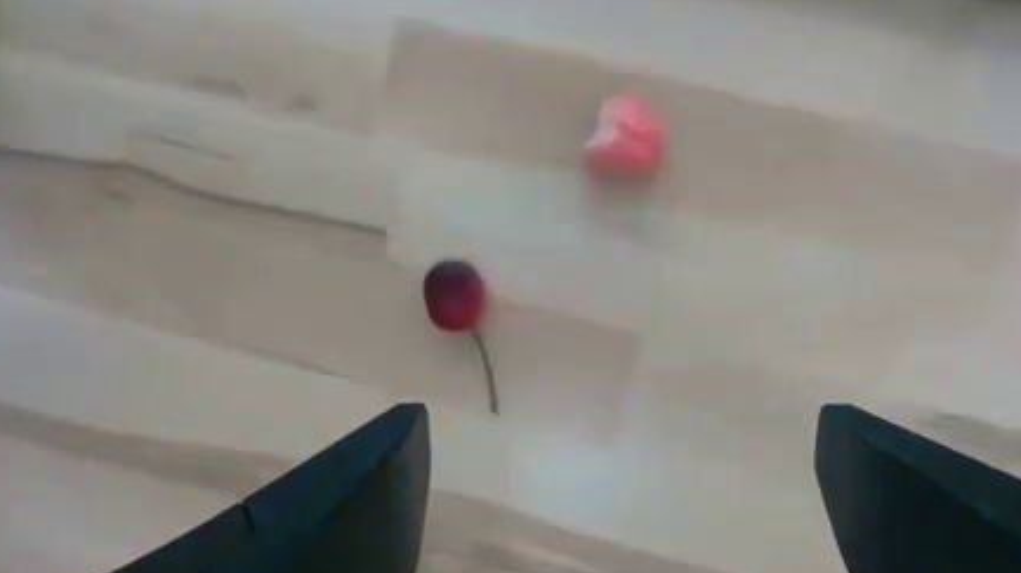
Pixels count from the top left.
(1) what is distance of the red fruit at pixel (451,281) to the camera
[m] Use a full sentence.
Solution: The red fruit at pixel (451,281) has a depth from the camera of 0.260 m.
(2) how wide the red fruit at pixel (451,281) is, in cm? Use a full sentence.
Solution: The estimated width of the red fruit at pixel (451,281) is 2.1 cm.
